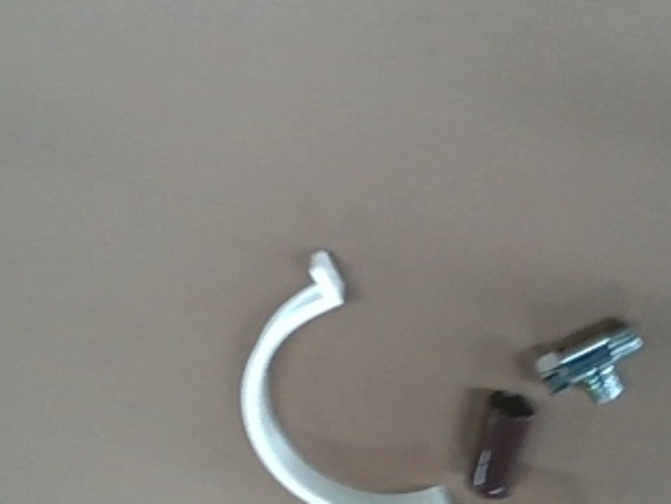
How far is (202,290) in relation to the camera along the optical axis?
1.630 feet

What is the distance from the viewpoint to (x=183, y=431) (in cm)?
53.1

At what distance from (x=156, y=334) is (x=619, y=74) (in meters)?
0.310

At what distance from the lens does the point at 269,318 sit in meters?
0.496

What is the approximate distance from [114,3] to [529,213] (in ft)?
0.825

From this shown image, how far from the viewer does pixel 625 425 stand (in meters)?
0.488

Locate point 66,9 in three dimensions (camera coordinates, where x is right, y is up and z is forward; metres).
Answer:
(-0.144, 0.129, 0.454)

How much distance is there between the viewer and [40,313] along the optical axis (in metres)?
0.516

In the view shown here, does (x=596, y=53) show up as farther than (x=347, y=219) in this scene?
No

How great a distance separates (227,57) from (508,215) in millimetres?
176

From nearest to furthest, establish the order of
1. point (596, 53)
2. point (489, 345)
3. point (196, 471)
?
1. point (596, 53)
2. point (489, 345)
3. point (196, 471)

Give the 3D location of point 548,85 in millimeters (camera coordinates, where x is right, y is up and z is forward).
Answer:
(113, 88, 431)

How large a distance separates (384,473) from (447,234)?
0.550 ft

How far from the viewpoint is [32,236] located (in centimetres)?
50.0

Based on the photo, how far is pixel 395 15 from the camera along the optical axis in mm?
431

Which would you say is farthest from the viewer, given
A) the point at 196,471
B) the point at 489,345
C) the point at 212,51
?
the point at 196,471

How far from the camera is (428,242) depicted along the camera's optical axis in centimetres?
46.7

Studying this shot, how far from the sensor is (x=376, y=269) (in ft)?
1.565

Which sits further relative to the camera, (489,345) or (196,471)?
(196,471)

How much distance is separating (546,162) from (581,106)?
35 millimetres

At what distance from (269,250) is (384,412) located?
0.125 m

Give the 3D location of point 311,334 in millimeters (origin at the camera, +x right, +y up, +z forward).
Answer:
(-14, -51, 497)
